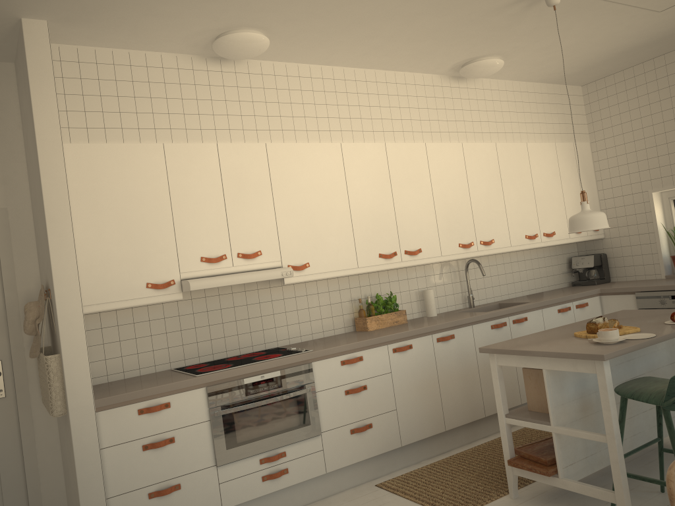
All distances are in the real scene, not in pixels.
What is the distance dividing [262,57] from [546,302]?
2.97 meters

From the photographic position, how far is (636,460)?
11.8 ft

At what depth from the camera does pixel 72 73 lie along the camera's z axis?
3.33 metres

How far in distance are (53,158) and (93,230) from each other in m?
0.49

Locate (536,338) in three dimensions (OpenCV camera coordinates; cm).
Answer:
(115, 52, 338)

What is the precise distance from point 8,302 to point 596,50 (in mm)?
4645

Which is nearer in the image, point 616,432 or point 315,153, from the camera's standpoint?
point 616,432

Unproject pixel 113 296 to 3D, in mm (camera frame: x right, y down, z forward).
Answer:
(-1271, 269, 3311)

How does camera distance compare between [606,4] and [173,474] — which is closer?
[173,474]

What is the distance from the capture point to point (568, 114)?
18.6ft

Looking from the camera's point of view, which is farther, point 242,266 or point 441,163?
point 441,163

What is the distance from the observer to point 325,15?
3.41 meters

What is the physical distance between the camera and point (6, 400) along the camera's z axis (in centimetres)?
330

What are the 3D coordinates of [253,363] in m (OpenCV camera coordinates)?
(-0.50, 0.68, 3.48)

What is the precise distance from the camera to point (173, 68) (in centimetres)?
364

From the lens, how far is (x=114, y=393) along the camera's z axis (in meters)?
3.11

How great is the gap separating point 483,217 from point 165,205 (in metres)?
2.66

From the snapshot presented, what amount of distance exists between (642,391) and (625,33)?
2949 mm

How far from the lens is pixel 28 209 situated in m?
3.43

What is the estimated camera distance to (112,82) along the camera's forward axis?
11.3 feet

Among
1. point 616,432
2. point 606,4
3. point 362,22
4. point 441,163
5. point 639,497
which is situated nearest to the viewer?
point 616,432

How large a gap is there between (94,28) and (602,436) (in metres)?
3.35

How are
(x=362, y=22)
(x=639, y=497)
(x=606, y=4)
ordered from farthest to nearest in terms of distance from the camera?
(x=606, y=4), (x=362, y=22), (x=639, y=497)
